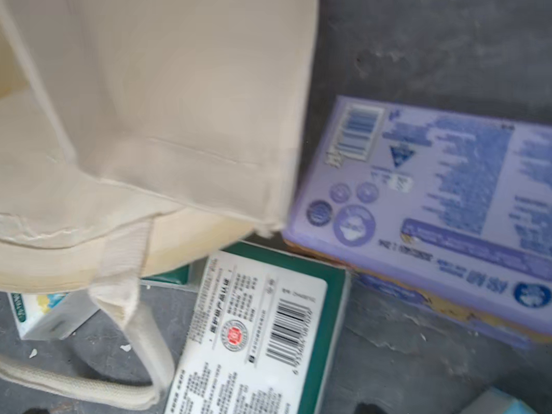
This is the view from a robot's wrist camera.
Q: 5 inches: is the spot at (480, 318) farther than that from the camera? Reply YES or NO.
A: YES.
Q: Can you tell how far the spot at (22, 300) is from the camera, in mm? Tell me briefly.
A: From the viewpoint of this photo, the spot at (22, 300) is 257 millimeters away.
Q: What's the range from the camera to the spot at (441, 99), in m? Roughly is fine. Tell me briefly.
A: From the viewpoint of this photo, the spot at (441, 99) is 0.29 meters away.
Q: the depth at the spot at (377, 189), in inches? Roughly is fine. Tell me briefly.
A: Measured from the camera, the spot at (377, 189) is 8 inches away.
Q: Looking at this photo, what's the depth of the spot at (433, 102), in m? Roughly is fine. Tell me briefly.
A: Looking through the camera, the spot at (433, 102) is about 0.29 meters away.
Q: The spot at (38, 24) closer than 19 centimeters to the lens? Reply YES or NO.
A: YES.
